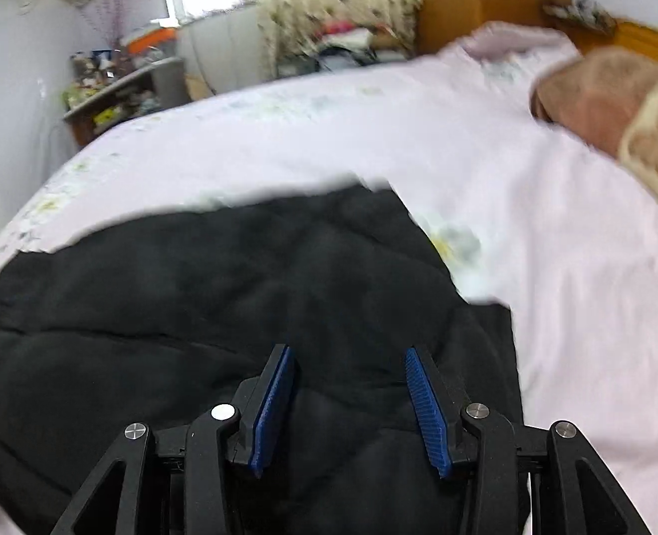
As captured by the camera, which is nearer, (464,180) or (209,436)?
(209,436)

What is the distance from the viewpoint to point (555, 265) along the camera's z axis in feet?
0.671

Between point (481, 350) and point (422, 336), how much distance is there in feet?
0.090

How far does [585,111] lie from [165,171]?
747 millimetres

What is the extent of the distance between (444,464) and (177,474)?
0.224 feet

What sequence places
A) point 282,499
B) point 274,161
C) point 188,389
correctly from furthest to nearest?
point 274,161 → point 188,389 → point 282,499

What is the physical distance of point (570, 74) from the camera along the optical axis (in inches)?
15.15

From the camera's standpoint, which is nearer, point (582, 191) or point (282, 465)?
point (282, 465)

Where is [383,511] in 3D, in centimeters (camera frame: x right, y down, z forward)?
(1.6, 7.6, 7.3)

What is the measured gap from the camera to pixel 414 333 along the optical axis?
0.121 metres

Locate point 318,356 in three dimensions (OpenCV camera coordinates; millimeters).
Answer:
(-4, 35, 118)

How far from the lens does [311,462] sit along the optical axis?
0.286 ft

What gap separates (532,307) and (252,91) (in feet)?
3.162

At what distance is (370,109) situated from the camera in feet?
1.732

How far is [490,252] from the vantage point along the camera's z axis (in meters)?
0.226

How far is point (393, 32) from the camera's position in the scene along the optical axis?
1.289 metres

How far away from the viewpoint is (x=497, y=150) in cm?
35.2

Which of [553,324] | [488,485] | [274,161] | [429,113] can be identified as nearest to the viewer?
[488,485]

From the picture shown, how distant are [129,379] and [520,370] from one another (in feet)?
0.685

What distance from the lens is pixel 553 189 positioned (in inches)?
10.73

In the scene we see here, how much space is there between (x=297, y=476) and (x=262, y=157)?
0.416 meters

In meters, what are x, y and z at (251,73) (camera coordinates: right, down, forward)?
(-0.487, -1.179, 1.561)

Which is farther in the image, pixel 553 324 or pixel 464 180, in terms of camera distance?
pixel 464 180
